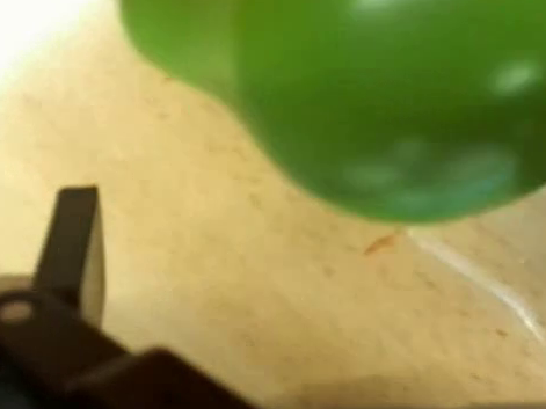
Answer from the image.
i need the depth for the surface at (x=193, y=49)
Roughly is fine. Approximately 153 mm.
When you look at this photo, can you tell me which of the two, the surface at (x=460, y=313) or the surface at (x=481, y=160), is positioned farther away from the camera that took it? The surface at (x=460, y=313) is more distant.
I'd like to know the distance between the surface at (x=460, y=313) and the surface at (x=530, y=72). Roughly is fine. ~101 mm
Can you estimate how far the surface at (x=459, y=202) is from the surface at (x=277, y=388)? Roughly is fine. Estimated: 123 mm.
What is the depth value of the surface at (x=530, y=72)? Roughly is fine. Maybe 123 mm.
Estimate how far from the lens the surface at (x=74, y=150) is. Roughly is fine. About 221 mm.
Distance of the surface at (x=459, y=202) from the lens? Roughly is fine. 139 mm.
